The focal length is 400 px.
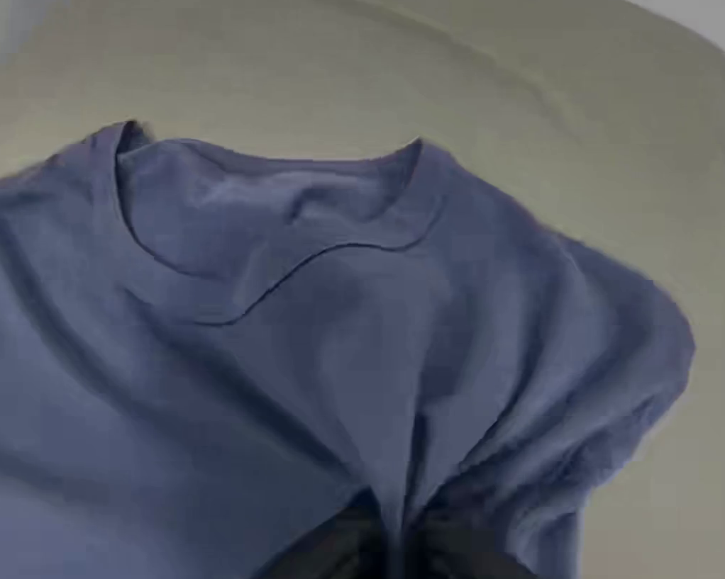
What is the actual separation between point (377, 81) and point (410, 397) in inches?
7.29

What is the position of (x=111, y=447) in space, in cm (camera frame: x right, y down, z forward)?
(-9.3, 5.4, 12.1)

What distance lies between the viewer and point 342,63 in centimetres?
22.9

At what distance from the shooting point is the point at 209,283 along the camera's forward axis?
0.467 ft

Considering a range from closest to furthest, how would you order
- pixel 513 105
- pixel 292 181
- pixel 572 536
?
pixel 572 536 < pixel 292 181 < pixel 513 105

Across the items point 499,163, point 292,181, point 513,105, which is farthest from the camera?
point 513,105

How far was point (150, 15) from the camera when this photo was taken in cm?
28.1

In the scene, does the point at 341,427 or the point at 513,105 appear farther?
the point at 513,105

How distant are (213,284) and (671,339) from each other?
0.610 ft

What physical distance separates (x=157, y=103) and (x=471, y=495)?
0.252 meters

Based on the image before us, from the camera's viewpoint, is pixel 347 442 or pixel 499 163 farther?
pixel 499 163

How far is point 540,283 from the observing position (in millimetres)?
141

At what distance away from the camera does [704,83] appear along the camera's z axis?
0.329 m

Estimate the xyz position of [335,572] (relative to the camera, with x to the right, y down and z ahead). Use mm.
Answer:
(-7, 59, 70)

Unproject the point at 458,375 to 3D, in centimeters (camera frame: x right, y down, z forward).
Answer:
(3.1, 2.8, 12.6)

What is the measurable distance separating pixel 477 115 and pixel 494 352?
0.480ft

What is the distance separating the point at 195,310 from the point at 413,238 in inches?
3.30

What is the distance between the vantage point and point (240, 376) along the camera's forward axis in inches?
4.99

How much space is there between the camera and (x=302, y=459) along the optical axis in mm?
118

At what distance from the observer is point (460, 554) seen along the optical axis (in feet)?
0.231

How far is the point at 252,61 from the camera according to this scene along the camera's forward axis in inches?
8.97

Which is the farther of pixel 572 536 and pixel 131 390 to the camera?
pixel 131 390

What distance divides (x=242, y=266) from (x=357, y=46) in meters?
0.187
